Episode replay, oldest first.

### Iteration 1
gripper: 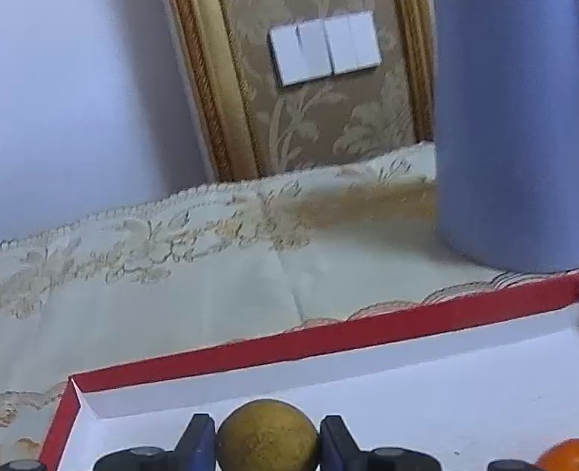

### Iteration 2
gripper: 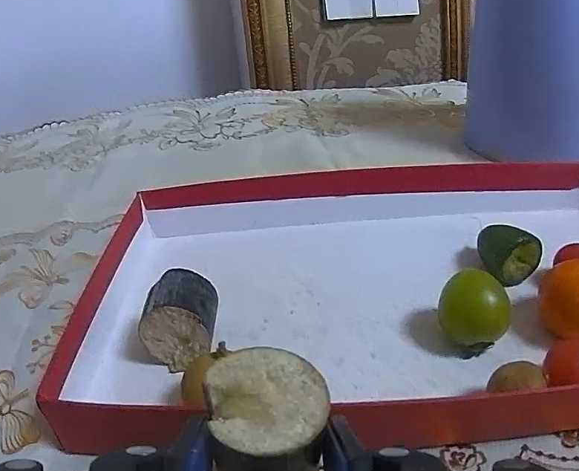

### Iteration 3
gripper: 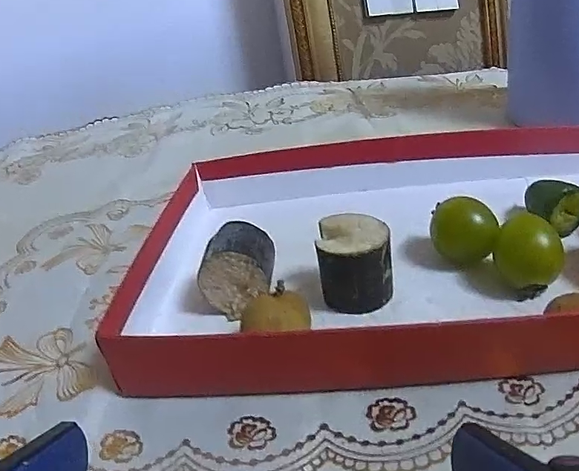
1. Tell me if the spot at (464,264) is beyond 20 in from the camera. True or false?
False
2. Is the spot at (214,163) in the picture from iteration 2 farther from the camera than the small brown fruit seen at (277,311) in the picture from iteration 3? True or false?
True
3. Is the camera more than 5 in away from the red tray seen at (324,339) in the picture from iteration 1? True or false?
True
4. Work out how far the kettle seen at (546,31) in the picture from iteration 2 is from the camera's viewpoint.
Approximately 14.7 in
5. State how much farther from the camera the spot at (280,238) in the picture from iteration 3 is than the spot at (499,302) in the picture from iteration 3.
Approximately 3.2 in
